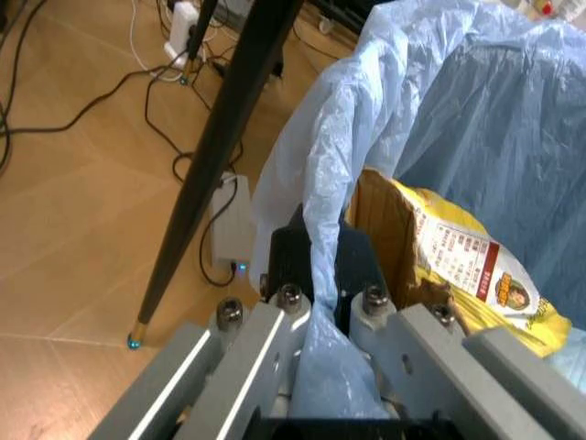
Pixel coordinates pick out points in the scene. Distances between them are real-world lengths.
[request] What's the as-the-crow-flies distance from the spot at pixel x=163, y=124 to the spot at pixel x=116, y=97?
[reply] ~0.153 m
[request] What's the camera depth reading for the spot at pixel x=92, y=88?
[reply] ~0.943 m
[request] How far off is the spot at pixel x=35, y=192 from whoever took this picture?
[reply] ~0.740 m
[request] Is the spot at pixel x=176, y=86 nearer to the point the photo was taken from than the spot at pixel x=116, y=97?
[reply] no
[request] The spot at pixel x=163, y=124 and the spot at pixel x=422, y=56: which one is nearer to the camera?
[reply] the spot at pixel x=422, y=56
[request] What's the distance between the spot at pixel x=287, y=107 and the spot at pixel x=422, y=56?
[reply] ~1.326 m
